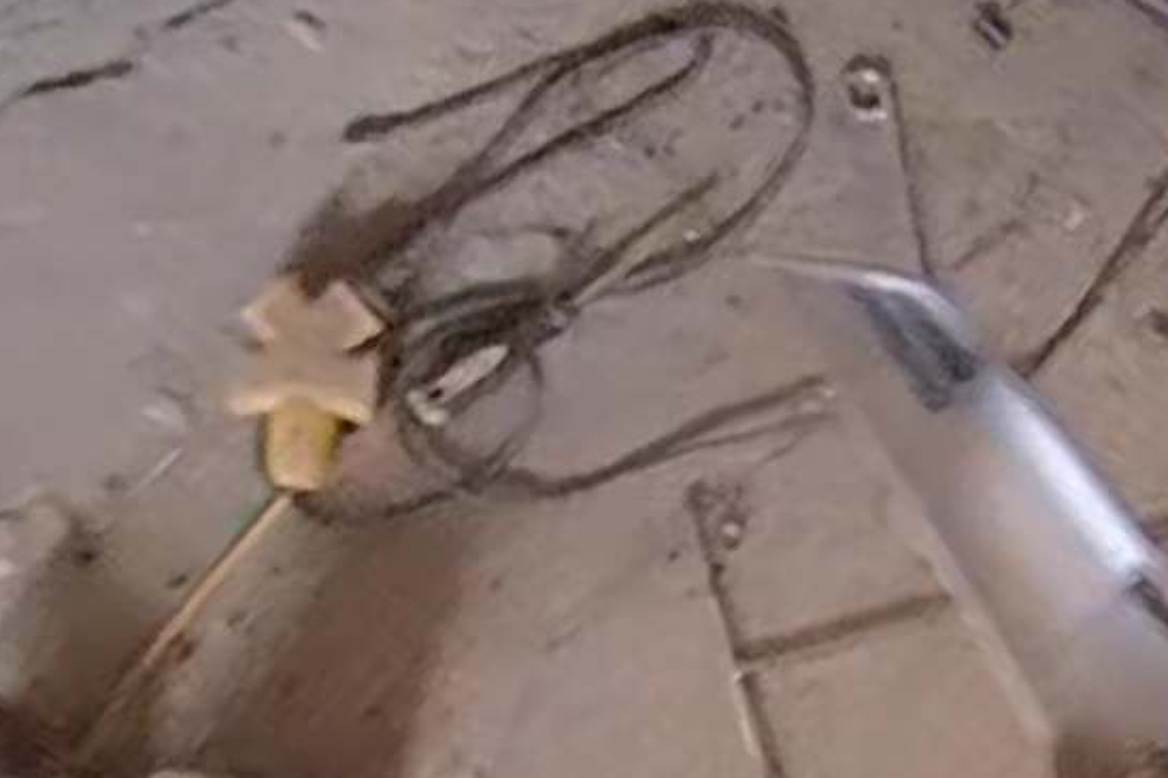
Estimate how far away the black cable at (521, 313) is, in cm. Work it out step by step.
Edges: (342, 133), (812, 133)
Physical size ≈ 27.3 cm
Size in pixels = 812 - 342 = 470 px
Focal length ≈ 1590 px
Distance = focal length * physical size / size in pixels = 1590 * 27.3 / 470 = 92.4 cm
